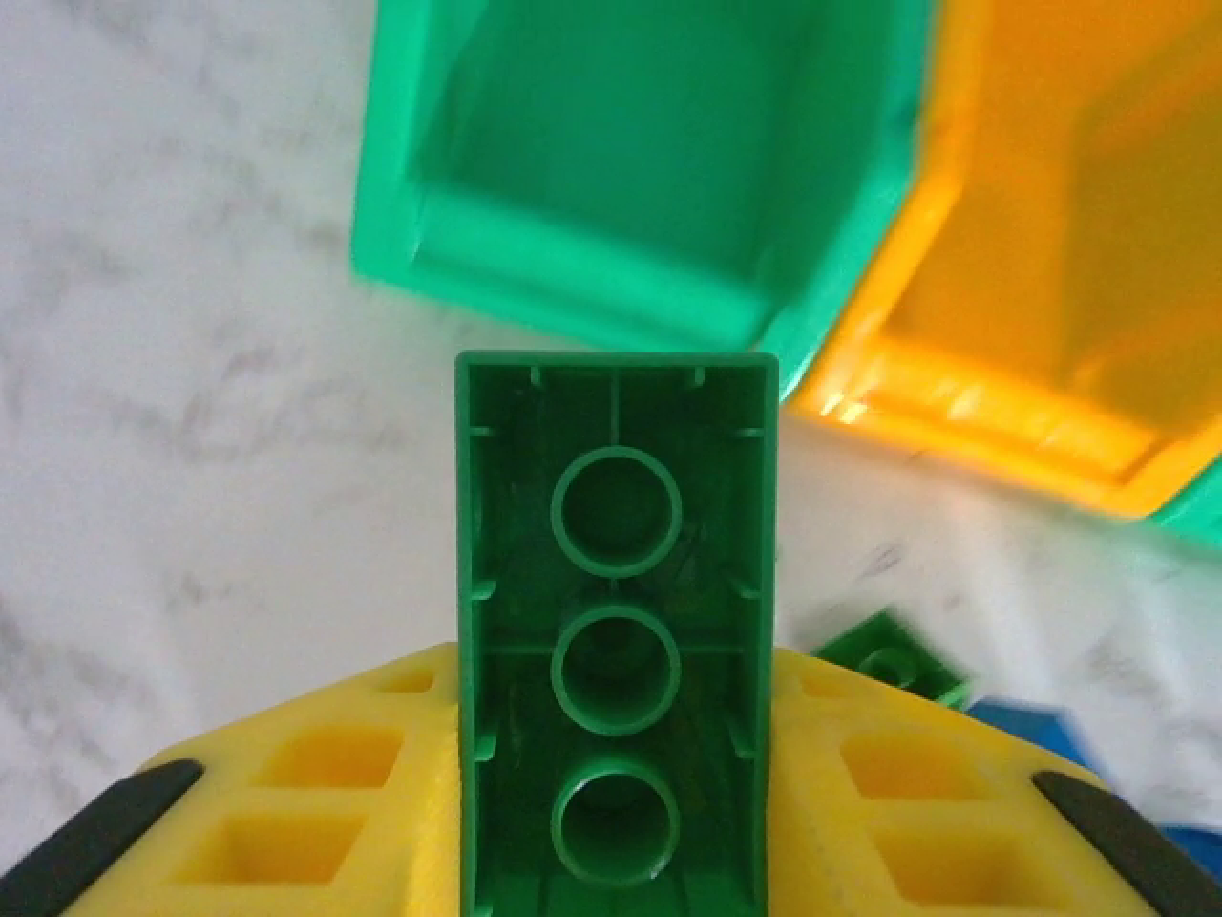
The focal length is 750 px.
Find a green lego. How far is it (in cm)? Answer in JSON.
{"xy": [617, 476], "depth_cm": 8.7}
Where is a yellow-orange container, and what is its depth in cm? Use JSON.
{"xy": [1028, 333], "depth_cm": 26.2}
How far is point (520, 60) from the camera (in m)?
0.24
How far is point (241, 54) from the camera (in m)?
0.22
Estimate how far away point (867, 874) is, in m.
0.05
